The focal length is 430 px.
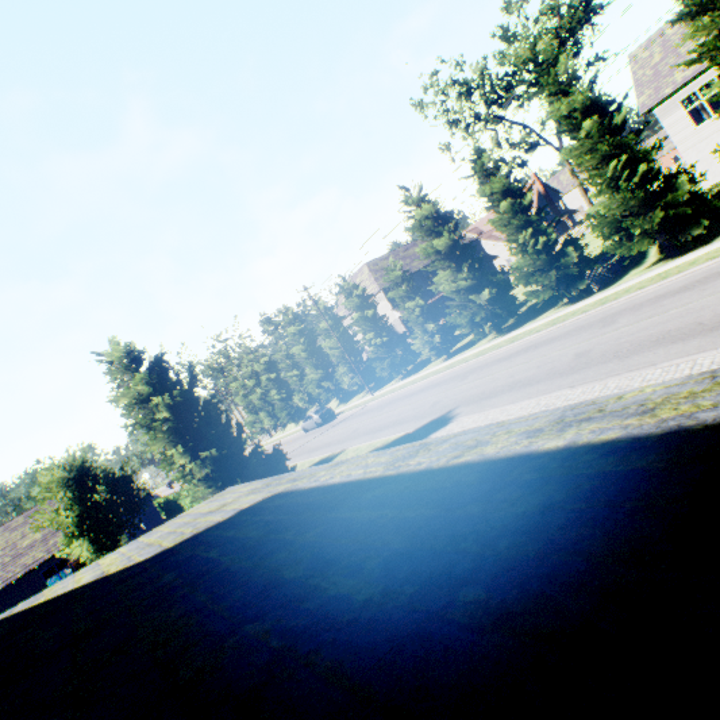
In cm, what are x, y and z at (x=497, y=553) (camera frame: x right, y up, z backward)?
(54, -76, -174)

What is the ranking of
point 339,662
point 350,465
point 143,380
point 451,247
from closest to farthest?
point 339,662 → point 350,465 → point 143,380 → point 451,247

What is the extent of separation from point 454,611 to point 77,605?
14.9 ft

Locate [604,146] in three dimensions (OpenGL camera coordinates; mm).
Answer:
(11457, 10041, -20233)

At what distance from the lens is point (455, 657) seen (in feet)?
4.04

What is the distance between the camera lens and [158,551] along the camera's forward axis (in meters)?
5.71

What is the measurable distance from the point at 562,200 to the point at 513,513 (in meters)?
85.1

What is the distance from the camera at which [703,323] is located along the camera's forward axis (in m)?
12.0

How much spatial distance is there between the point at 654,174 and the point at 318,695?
25170 millimetres

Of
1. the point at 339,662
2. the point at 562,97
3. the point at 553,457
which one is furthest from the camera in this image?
the point at 562,97

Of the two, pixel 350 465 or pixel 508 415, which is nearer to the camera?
pixel 350 465

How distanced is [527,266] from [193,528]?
78.5 ft

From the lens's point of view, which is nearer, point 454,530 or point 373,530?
point 454,530

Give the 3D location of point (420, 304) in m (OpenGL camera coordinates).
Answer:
(4.68, 4.33, -33.43)

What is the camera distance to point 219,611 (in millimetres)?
2419

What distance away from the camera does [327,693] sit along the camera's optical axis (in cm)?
131

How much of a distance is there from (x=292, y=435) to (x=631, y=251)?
3757 cm

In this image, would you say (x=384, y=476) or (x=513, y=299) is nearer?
(x=384, y=476)

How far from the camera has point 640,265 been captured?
78.0 ft

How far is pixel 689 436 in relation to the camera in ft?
6.87

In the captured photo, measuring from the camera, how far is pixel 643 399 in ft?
10.2

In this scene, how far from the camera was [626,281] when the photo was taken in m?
22.1

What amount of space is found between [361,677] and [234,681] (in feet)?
1.92
